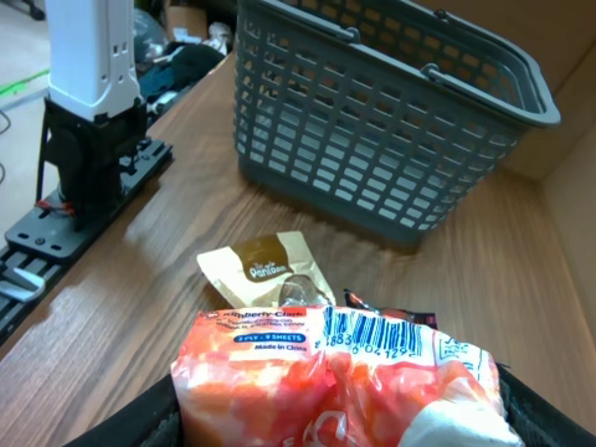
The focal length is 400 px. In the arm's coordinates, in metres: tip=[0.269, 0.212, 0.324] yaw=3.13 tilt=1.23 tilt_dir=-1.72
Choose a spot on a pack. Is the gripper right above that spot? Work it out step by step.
Pack: at (322, 379)
Where the gripper would land: (341, 370)
Error right in the picture ≈ -0.010 m
Error up in the picture ≈ -0.009 m
Picture right, in the arm's axes = (cos(yaw), sin(yaw)) = (cos(3.13), sin(3.13)) = (-1.000, 0.012)
Picture up, in the arm's axes = (-sin(yaw), cos(yaw)) = (-0.012, -1.000)
Move = error right × picture right + error up × picture up = -0.010 × (-1.000, 0.012) + (-0.009) × (-0.012, -1.000) = (0.010, 0.009) m
New position = tip + move = (0.269, 0.212) + (0.010, 0.009) = (0.279, 0.221) m
Length of the move = √(0.010² + 0.009²) = 0.013 m
Lined up (within 0.02 m)? 0.013 < 0.02, so yes
